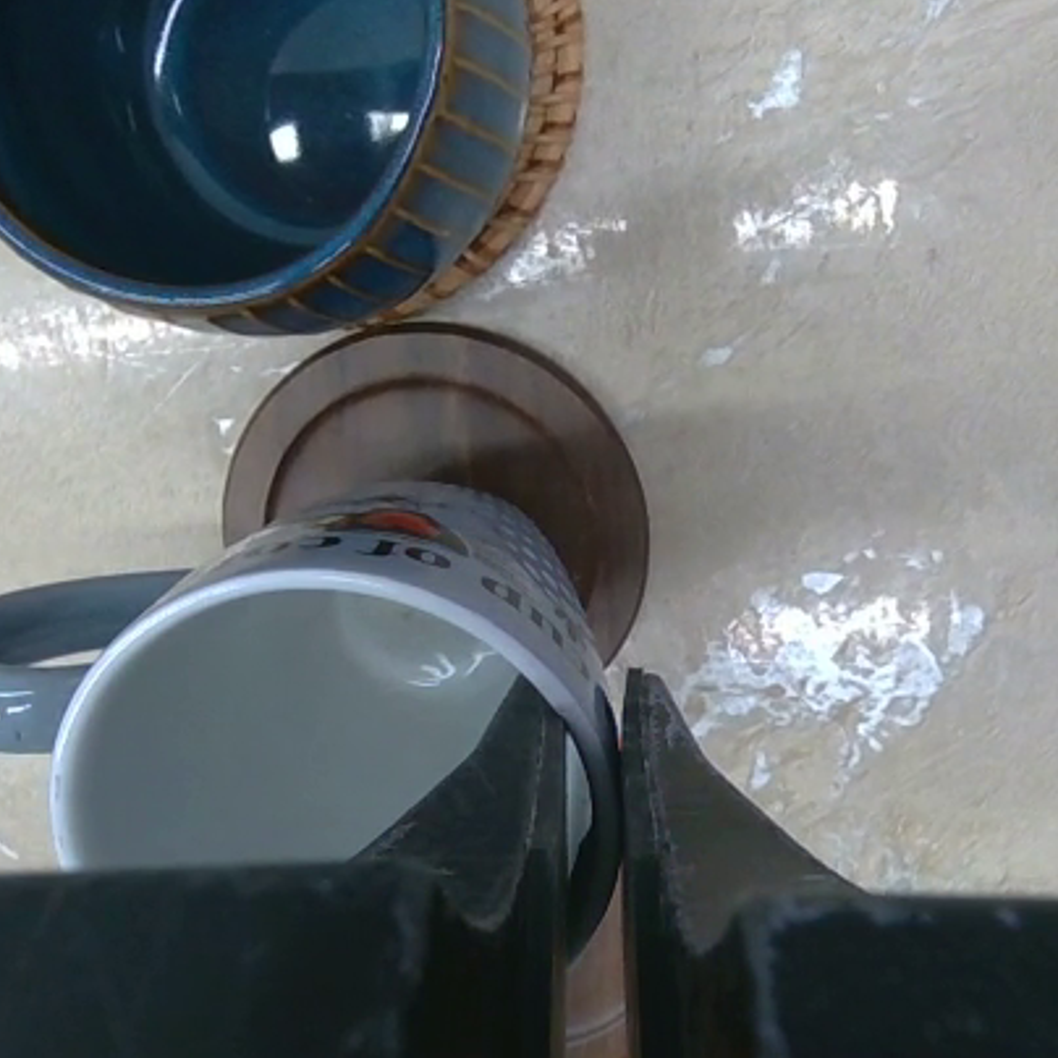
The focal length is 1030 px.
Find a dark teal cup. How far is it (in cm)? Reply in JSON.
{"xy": [247, 129], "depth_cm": 19.2}
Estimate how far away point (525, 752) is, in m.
0.11
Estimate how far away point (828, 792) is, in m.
0.23
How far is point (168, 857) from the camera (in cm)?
14.0
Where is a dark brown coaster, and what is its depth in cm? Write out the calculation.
Location: (449, 404)
Opposite edges: (259, 407), (648, 526)
Size in pixels = sqrt((648 - 259)^2 + (526 - 407)^2) = 407 px
Real size ≈ 8.3 cm
Depth = focal length * real size / size in pixels = 1030 * 8.3 / 407 = 21.0 cm
